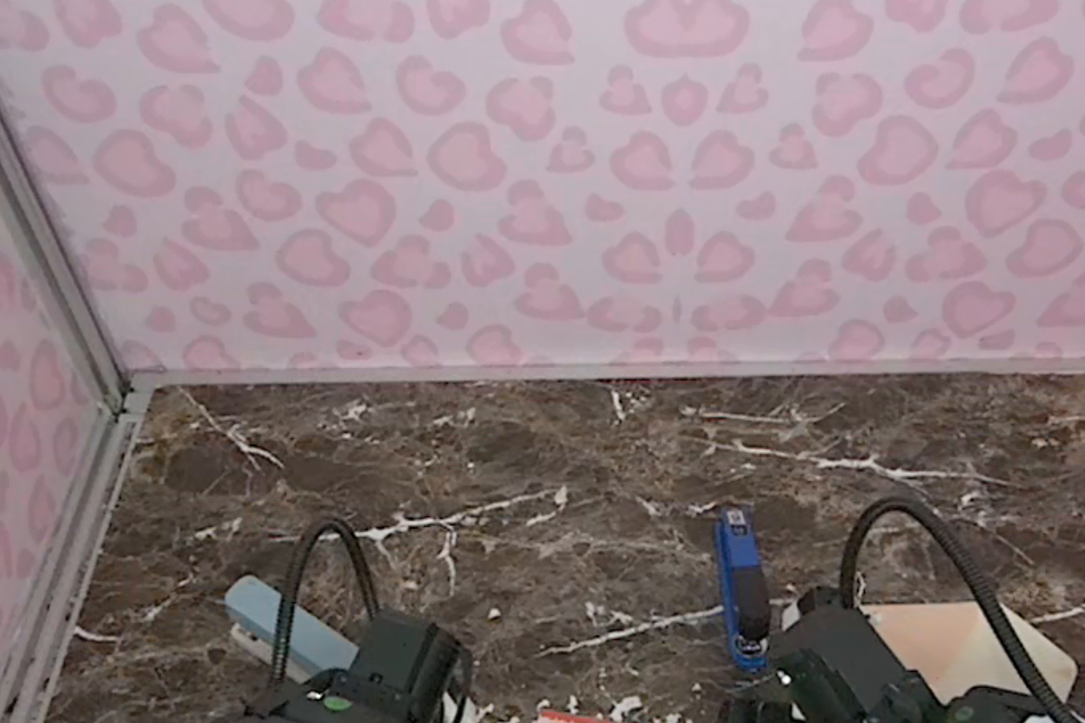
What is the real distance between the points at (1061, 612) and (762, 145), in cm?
49.2
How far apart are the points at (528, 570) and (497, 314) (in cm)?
28.5
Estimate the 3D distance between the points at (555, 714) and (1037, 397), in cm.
59.8
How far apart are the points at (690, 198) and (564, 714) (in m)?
0.487
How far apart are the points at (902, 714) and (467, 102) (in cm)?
65.3
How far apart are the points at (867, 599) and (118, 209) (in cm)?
77.6
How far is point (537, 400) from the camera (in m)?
1.212
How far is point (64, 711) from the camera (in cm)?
99.4
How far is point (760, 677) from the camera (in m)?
1.006
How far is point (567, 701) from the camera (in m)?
0.989
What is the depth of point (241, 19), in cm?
98.1
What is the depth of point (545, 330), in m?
1.232
